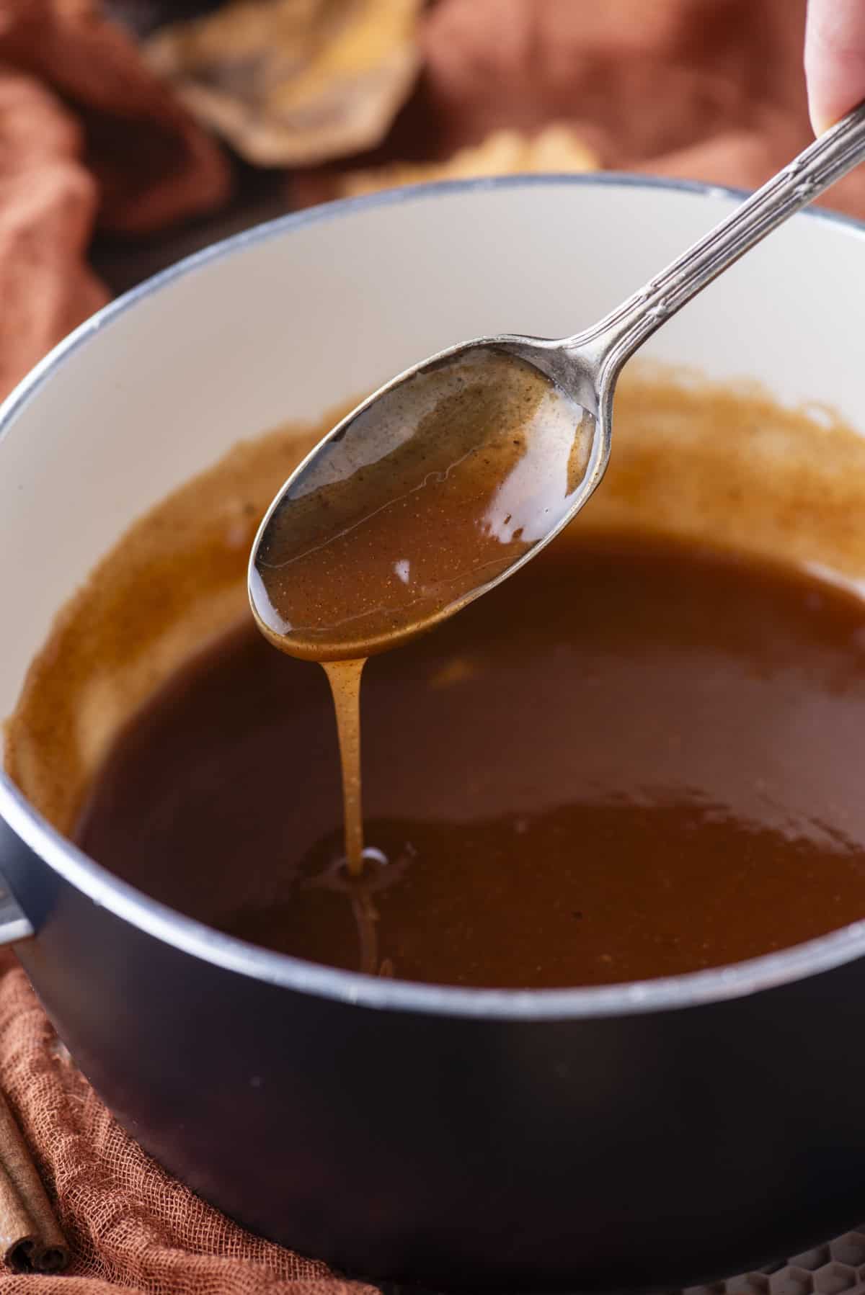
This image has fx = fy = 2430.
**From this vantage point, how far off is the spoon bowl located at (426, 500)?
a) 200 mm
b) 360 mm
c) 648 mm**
b) 360 mm

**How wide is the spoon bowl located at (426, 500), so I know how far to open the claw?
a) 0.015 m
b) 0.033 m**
b) 0.033 m

